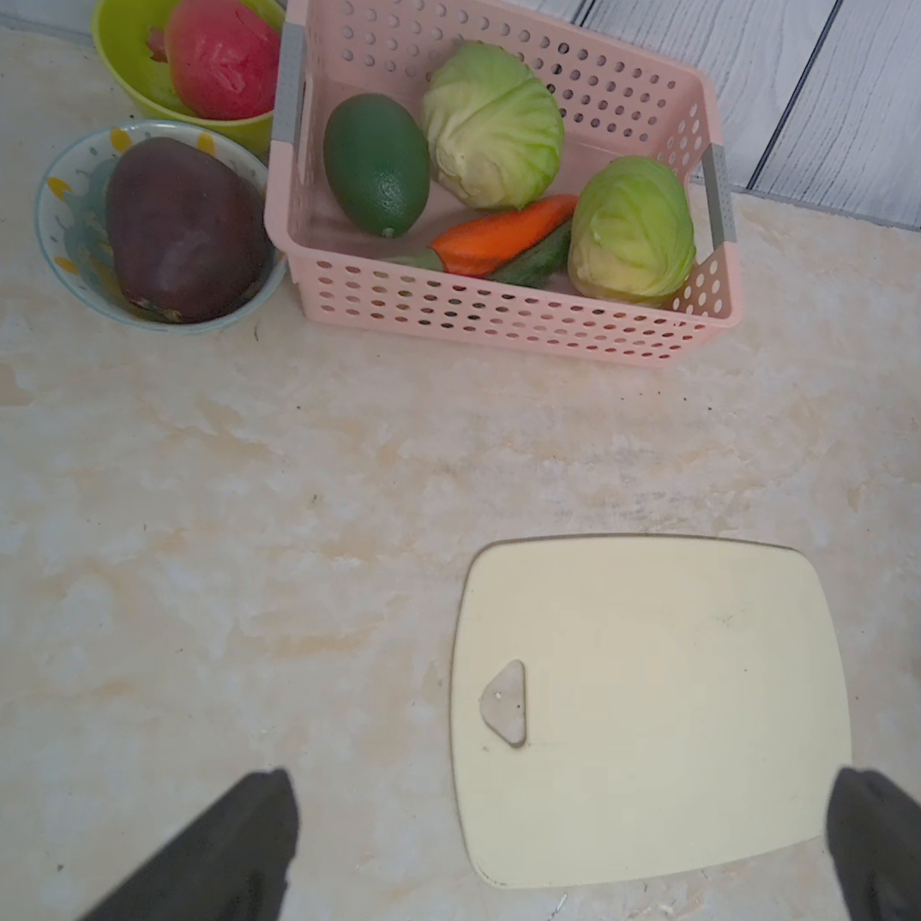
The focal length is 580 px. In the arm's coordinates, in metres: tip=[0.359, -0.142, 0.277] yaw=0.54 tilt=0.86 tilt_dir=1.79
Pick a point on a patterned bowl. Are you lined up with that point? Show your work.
Patterned bowl: at (71, 196)
Spot straight below the gripper: (378, 691)
Gap right in the picture ≈ -0.183 m
Gap up in the picture ≈ 0.234 m
Picture right, in the arm's axes = (cos(yaw), sin(yaw)) = (cos(0.54), sin(0.54)) = (0.858, 0.514)
Picture up, in the arm's axes = (-sin(yaw), cos(yaw)) = (-0.514, 0.858)
Move = gap right * picture right + gap up * picture up = -0.183 * (0.858, 0.514) + 0.234 * (-0.514, 0.858) = (-0.277, 0.107) m
Target = tip + move = (0.359, -0.142) + (-0.277, 0.107) = (0.082, -0.035) m
Length of the move = sqrt((-0.277)^2 + 0.107^2) = 0.297 m
Lined up (within 0.02 m)? 0.297 >= 0.02, so no
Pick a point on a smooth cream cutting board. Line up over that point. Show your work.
Smooth cream cutting board: at (683, 754)
Spot straight below the gripper: (378, 691)
Gap right in the picture ≈ 0.195 m
Gap up in the picture ≈ -0.040 m
Picture right, in the arm's axes = (cos(yaw), sin(yaw)) = (cos(0.54), sin(0.54)) = (0.858, 0.514)
Picture up, in the arm's axes = (-sin(yaw), cos(yaw)) = (-0.514, 0.858)
Move = gap right * picture right + gap up * picture up = 0.195 * (0.858, 0.514) + (-0.040) * (-0.514, 0.858) = (0.188, 0.066) m
Target = tip + move = (0.359, -0.142) + (0.188, 0.066) = (0.547, -0.076) m
Length of the move = sqrt(0.188^2 + 0.066^2) = 0.199 m
Lined up already (within 0.02 m)? 0.199 >= 0.02, so no
